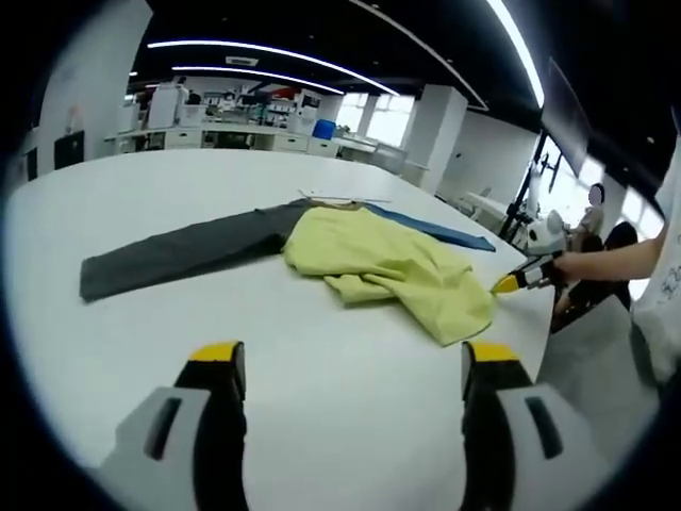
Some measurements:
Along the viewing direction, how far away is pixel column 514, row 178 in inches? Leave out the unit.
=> 151.3
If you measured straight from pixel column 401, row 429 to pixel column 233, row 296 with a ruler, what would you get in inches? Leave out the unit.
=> 8.1
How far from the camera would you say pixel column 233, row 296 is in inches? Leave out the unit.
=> 8.4
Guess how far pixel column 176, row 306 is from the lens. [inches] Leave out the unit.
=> 6.7
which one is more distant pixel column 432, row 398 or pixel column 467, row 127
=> pixel column 467, row 127
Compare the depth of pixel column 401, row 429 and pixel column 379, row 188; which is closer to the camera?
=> pixel column 401, row 429
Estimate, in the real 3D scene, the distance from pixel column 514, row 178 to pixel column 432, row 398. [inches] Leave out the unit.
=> 212.5
